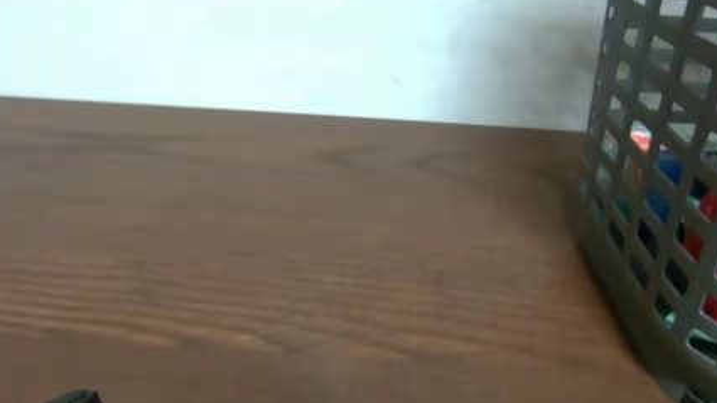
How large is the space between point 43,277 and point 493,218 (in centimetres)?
33.5

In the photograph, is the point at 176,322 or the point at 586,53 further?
the point at 586,53

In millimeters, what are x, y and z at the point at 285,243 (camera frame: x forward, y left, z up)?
(407, 54, -32)

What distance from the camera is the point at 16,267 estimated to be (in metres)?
0.368

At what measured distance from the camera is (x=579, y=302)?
36.3 cm

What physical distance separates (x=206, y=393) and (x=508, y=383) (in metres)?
0.166

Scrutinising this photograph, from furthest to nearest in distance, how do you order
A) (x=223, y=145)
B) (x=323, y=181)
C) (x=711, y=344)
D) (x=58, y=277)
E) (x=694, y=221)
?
(x=223, y=145) > (x=323, y=181) > (x=58, y=277) > (x=711, y=344) > (x=694, y=221)

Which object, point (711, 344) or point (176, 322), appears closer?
point (711, 344)

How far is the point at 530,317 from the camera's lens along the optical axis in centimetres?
34.9

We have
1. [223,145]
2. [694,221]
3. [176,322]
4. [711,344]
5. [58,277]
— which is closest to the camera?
[694,221]

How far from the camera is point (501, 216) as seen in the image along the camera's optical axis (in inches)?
17.82

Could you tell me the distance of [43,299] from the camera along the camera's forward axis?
343mm

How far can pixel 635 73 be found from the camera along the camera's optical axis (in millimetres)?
311

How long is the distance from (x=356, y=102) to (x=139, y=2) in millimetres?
244

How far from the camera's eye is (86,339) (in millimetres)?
315

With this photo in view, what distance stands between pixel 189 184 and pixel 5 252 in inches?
5.76

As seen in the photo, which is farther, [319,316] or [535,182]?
[535,182]

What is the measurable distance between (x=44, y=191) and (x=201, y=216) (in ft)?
0.460

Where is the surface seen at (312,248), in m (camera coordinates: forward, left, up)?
(0.403, 0.033, -0.035)

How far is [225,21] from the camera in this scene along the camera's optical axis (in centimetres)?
57.5

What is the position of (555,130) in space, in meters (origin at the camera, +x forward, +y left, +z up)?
(0.616, -0.222, 0.079)

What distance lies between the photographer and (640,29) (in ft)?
1.007

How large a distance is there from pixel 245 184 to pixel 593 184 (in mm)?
280
